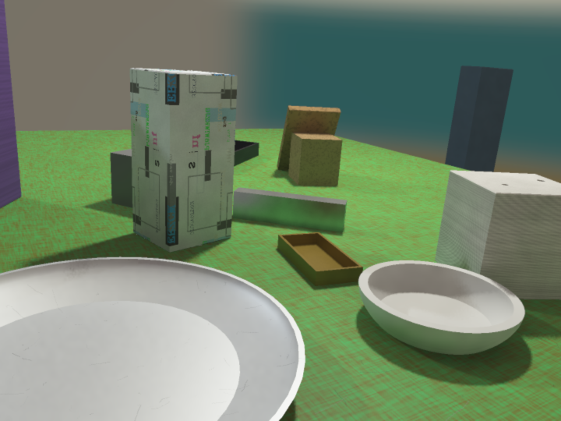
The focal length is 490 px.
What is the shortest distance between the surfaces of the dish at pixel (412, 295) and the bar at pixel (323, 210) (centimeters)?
10.1 cm
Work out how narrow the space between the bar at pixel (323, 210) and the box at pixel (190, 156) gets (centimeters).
3.2 cm
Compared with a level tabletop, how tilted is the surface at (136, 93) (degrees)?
90°
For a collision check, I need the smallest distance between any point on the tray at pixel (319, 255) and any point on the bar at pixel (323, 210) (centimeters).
3.6 cm
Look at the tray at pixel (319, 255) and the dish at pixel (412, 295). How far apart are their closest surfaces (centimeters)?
1.5 cm
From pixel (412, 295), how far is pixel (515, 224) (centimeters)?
7.3 cm
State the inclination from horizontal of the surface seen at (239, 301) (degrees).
31°
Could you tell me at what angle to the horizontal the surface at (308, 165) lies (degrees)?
90°
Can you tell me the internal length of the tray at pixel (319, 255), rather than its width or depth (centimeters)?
6.2 cm
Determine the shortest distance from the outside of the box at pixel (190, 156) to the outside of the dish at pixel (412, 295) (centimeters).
12.1 cm
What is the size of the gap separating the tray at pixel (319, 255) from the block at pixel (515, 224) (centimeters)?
6.5 cm
